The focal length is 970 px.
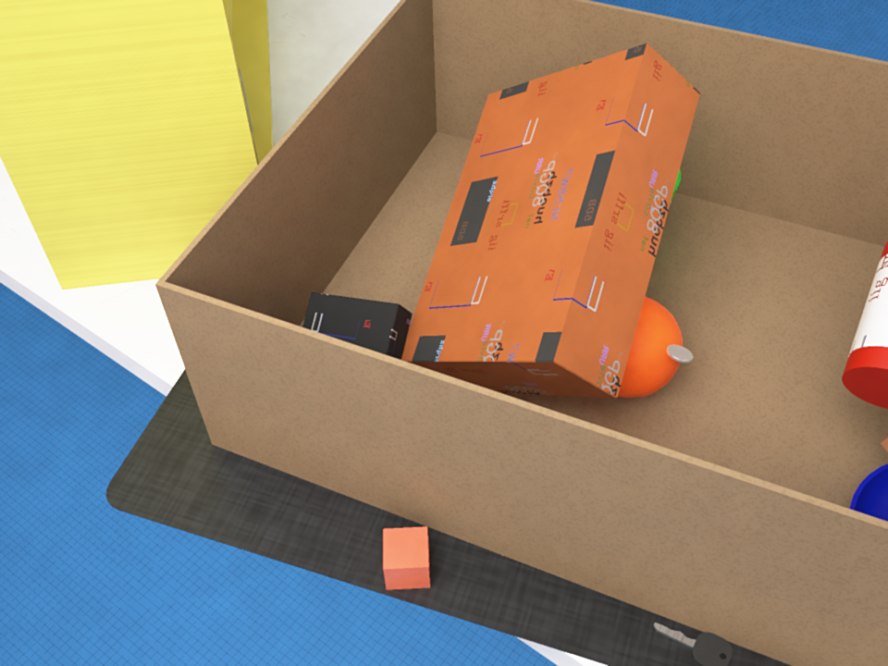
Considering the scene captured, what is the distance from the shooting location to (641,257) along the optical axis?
24.86 inches

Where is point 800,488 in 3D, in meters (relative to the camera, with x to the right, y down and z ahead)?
(0.247, 0.108, 0.675)

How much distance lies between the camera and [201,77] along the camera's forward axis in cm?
68.7

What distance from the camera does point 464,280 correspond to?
2.239ft

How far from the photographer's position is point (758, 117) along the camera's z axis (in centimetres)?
79.0

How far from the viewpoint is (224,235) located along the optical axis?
0.64 metres

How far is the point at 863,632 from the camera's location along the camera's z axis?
53.9cm

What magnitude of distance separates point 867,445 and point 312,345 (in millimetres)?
409

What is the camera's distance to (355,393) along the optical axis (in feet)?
1.91

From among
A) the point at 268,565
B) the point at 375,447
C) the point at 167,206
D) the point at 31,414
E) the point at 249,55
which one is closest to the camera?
the point at 375,447

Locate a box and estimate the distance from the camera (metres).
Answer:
(556,229), 0.629 metres

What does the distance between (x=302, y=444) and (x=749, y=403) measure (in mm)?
331

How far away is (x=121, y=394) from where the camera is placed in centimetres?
184.1

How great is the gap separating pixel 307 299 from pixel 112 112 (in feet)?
0.66

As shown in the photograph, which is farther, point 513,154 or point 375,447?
point 513,154

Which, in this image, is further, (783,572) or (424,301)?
(424,301)

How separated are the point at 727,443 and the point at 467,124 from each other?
1.308ft

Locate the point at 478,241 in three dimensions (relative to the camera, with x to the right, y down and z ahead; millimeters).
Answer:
(25, -65, 690)

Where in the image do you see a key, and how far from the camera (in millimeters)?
(702, 647), 603 millimeters
